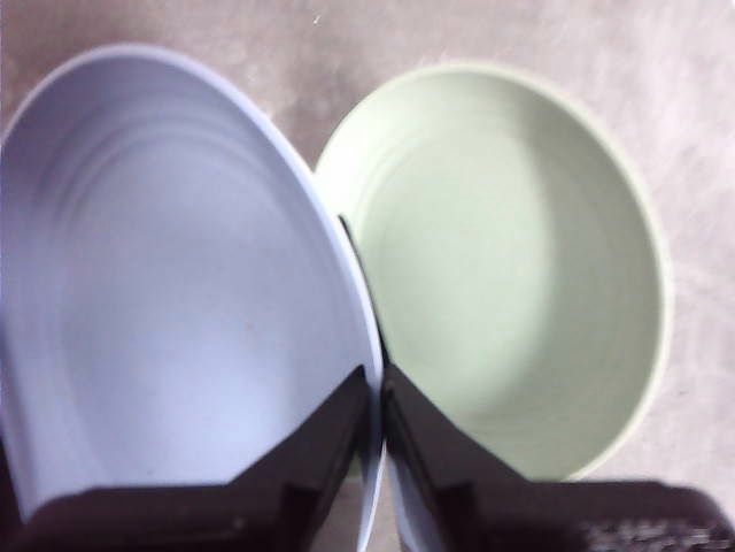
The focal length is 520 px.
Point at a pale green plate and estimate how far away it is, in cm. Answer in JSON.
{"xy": [496, 212], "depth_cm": 24.7}
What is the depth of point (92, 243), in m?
0.186
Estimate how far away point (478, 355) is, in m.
0.257
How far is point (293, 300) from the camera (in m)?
0.154
